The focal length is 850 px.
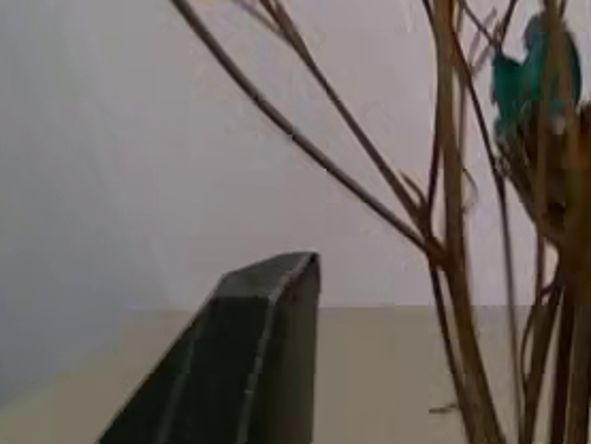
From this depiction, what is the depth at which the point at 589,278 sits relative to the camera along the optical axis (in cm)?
9.5

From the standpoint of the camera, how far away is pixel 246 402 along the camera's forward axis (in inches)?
2.67

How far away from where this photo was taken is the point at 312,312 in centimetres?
9.6

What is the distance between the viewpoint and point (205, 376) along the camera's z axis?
0.07 meters
